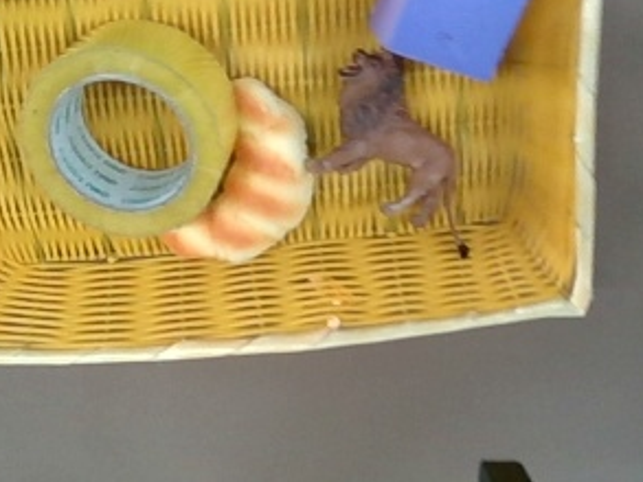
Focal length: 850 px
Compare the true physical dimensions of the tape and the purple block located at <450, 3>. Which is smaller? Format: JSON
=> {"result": "purple block"}
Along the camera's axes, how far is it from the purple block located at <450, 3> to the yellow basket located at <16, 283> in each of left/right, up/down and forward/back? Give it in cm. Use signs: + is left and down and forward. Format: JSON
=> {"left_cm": 25.3, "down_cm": 15.5, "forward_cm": 11.0}
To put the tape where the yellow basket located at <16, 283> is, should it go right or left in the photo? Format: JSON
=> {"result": "left"}
